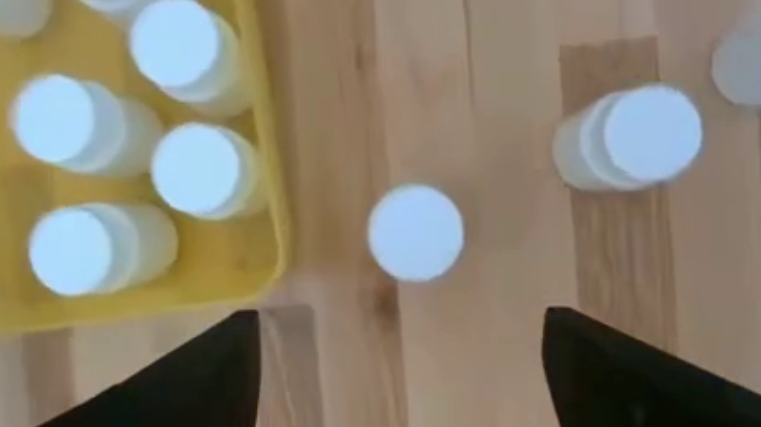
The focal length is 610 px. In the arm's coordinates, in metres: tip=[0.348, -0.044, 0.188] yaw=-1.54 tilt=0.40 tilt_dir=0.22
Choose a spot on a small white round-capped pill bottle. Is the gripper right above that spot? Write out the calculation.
Small white round-capped pill bottle: pixel (629, 142)
Spot straight below the gripper: (406, 285)
Error right in the picture ≈ 0.082 m
Error up in the picture ≈ 0.057 m
Picture right, in the arm's axes = (cos(yaw), sin(yaw)) = (cos(-1.54), sin(-1.54)) = (0.031, -1.000)
Picture up, in the arm's axes = (-sin(yaw), cos(yaw)) = (1.000, 0.031)
Move = error right * picture right + error up * picture up = 0.082 * (0.031, -1.000) + 0.057 * (1.000, 0.031) = (0.060, -0.080) m
Goal = tip + move = (0.348, -0.044) + (0.060, -0.080) = (0.408, -0.124) m
Distance to move = sqrt(0.060^2 + (-0.080)^2) = 0.100 m
Lined up (within 0.02 m)? 0.100 >= 0.02, so no
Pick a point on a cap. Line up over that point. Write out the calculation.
Cap: pixel (416, 226)
Spot straight below the gripper: (406, 285)
Error right in the picture ≈ 0.004 m
Error up in the picture ≈ 0.026 m
Picture right, in the arm's axes = (cos(yaw), sin(yaw)) = (cos(-1.54), sin(-1.54)) = (0.031, -1.000)
Picture up, in the arm's axes = (-sin(yaw), cos(yaw)) = (1.000, 0.031)
Move = error right * picture right + error up * picture up = 0.004 * (0.031, -1.000) + 0.026 * (1.000, 0.031) = (0.026, -0.003) m
Goal = tip + move = (0.348, -0.044) + (0.026, -0.003) = (0.374, -0.047) m
Distance to move = sqrt(0.026^2 + (-0.003)^2) = 0.026 m
Lined up already (within 0.02 m)? 0.026 >= 0.02, so no
